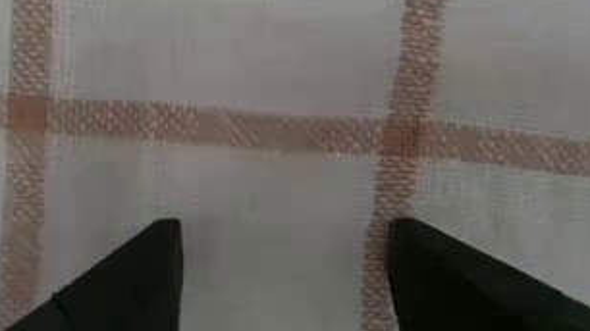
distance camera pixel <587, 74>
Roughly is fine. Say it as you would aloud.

twelve centimetres

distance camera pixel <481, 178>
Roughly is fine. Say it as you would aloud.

twelve centimetres

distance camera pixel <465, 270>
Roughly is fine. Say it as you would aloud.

nine centimetres

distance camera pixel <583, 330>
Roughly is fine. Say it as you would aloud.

seven centimetres

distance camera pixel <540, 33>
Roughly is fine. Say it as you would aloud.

twelve centimetres

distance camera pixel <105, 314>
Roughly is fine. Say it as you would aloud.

seven centimetres

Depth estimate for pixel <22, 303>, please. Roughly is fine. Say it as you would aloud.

twelve centimetres

